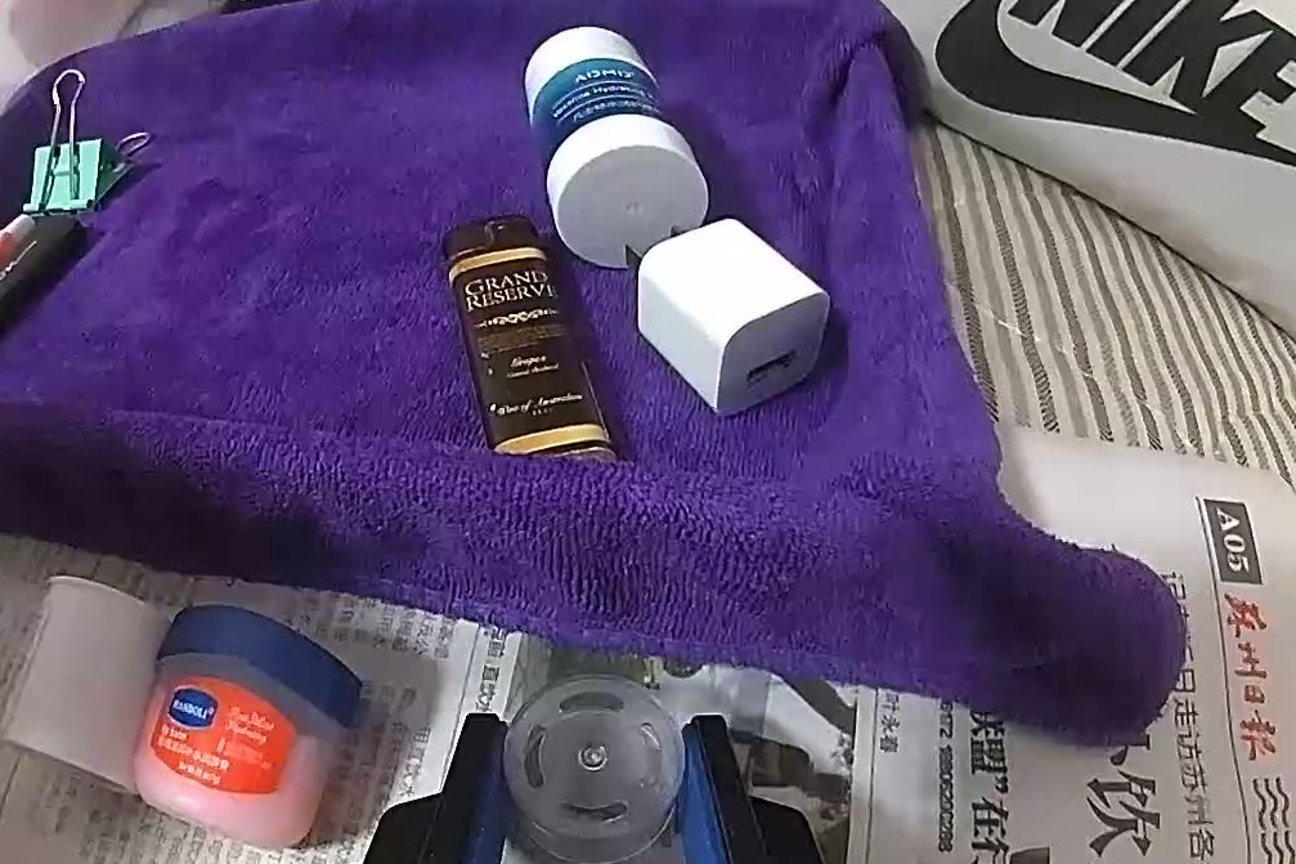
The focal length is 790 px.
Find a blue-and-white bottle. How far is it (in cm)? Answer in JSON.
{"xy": [606, 144], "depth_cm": 15.7}
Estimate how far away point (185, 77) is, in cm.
24.6
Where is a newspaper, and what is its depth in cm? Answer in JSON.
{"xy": [1157, 820], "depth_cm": 11.1}
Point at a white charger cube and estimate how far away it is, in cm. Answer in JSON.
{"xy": [732, 325], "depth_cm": 13.8}
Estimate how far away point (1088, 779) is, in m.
0.117
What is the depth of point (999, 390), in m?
0.167
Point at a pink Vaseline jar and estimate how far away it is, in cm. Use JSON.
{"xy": [237, 737], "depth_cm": 11.1}
